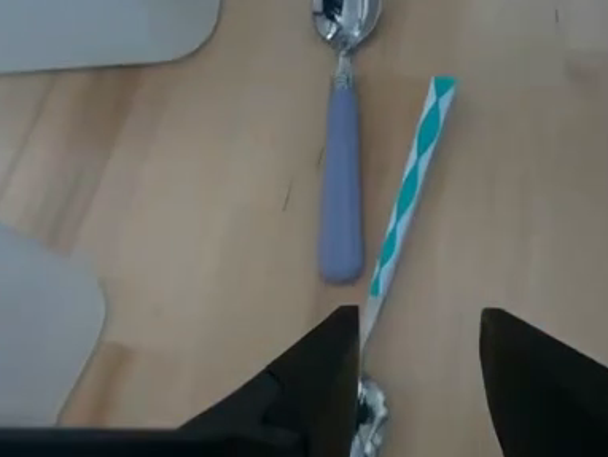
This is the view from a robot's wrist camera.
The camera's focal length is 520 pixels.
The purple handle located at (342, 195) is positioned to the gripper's left.
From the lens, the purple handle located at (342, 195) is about 21.3 centimeters away.
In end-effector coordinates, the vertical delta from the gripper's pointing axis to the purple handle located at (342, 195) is 0.3 centimeters up.
